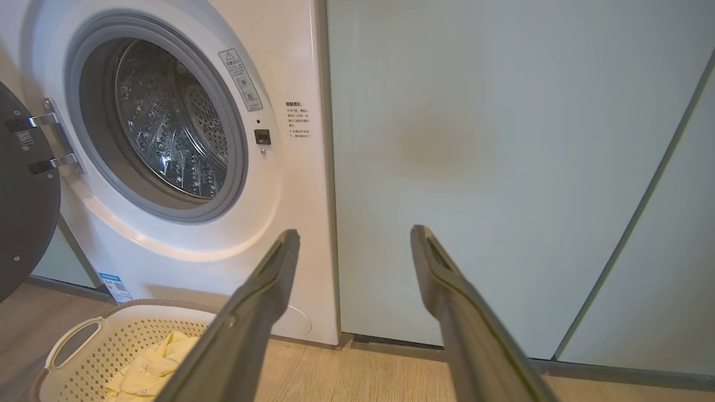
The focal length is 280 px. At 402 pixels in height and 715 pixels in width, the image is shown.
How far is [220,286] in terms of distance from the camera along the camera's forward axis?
1.839ft

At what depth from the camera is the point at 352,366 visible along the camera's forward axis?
58.0 centimetres

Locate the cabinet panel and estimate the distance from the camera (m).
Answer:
[475, 168], 0.354 m

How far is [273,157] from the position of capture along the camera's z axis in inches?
16.12

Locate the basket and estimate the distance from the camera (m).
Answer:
[84,335], 0.477 m

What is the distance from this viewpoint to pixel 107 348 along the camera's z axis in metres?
0.52

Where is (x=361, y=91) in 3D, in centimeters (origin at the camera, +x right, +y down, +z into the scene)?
(0.8, -13.1, 33.1)

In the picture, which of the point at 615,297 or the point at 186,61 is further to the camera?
the point at 615,297

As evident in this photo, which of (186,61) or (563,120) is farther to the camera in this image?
(186,61)

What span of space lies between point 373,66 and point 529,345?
552 mm

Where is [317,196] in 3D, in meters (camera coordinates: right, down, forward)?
(-0.057, -0.004, 0.411)

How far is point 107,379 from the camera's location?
509 millimetres

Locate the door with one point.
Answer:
[28,224]

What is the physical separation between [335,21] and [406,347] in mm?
605

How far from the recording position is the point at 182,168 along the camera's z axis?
517 millimetres

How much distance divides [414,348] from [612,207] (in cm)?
44.1

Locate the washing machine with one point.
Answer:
(280,224)

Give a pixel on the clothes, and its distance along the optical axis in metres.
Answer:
(151, 363), 0.462 metres

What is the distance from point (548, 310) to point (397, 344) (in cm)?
29.9

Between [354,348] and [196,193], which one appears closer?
[196,193]

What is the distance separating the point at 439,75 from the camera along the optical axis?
0.31 meters

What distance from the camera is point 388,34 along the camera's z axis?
0.978 ft
